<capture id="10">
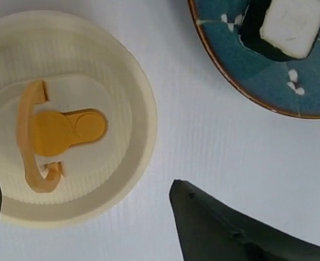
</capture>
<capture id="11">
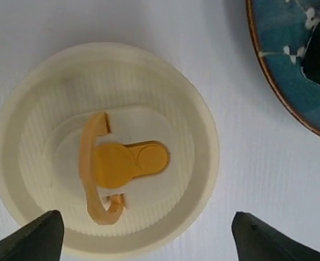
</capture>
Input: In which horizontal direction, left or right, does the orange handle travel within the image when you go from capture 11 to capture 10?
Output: left
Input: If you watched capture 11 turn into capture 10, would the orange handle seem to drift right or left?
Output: left
